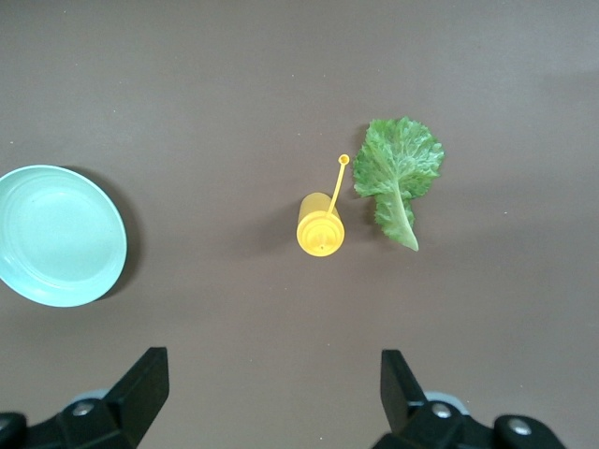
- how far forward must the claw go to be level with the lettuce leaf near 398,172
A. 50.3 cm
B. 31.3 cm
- B
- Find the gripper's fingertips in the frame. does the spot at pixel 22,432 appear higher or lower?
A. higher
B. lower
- B
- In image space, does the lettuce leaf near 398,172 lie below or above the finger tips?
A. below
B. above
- B
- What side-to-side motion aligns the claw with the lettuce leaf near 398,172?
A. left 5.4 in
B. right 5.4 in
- B
